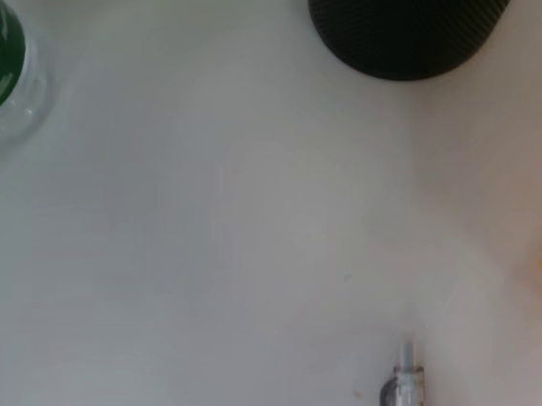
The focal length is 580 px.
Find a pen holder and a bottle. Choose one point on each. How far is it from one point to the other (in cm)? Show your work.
Pen holder: at (410, 27), depth ≈ 19.6 cm
Bottle: at (0, 65), depth ≈ 19.7 cm
Gap across the image ≈ 13.9 cm
Depth gap = 19.7 - 19.6 = 0.1 cm
Distance = √(gap across the image² + depth gap²) = √(13.9² + 0.1²) = 13.9 cm
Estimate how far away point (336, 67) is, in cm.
23.4
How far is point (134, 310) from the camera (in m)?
0.22
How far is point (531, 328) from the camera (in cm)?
21.0
